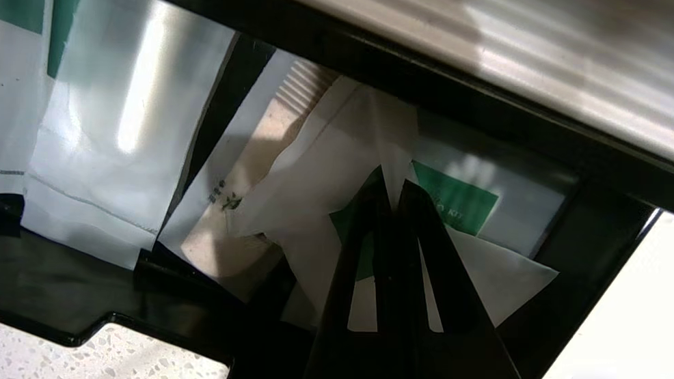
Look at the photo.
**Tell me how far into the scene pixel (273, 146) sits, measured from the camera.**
Around 140 millimeters

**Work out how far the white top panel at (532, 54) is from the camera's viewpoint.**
Around 80 millimeters

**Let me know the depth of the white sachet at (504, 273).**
Around 129 millimeters

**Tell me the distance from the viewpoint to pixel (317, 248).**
Around 140 millimeters

